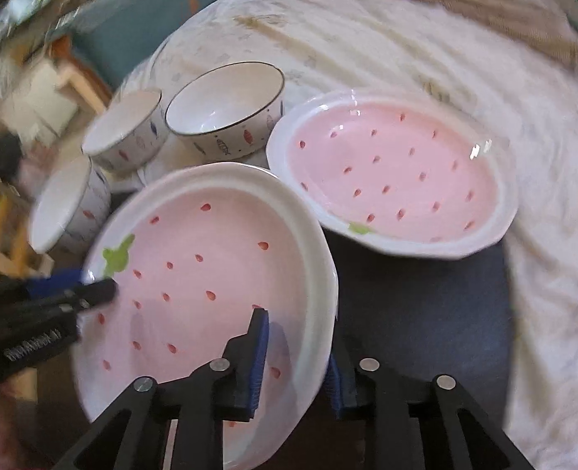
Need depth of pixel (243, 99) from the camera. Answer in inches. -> 10.3 in
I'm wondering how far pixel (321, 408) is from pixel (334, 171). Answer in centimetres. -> 16.9 cm
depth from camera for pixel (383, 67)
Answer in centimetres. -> 26.2 cm
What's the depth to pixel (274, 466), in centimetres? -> 11.6 cm
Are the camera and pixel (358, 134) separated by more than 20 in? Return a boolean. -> false
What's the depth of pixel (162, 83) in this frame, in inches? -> 12.9 in
